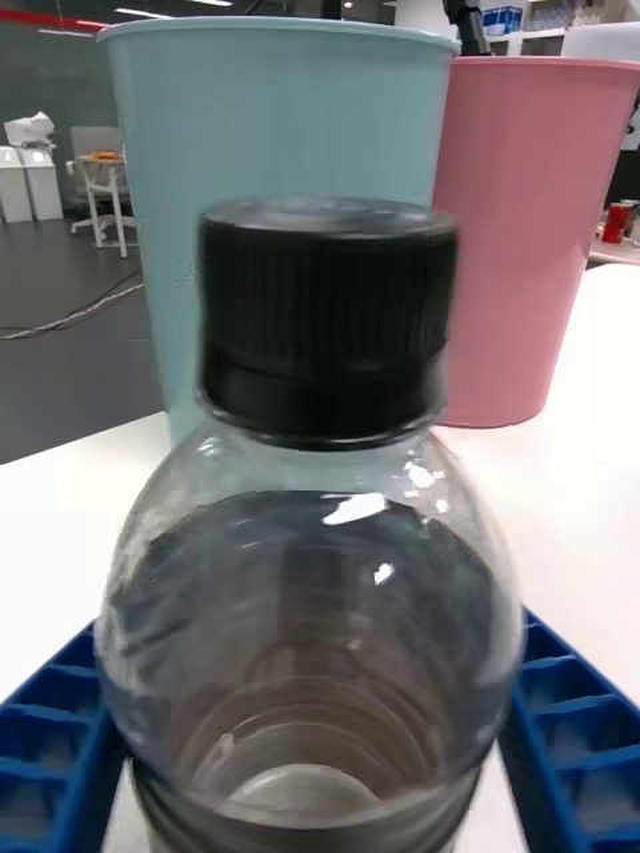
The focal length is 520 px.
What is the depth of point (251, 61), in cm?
18.3
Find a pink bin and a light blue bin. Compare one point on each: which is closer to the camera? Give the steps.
Pink bin: at (535, 227), depth ≈ 30.4 cm
Light blue bin: at (268, 159), depth ≈ 19.9 cm
Depths: 19.9 < 30.4
Closer: light blue bin
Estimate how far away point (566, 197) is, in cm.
29.8
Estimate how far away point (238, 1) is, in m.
6.047
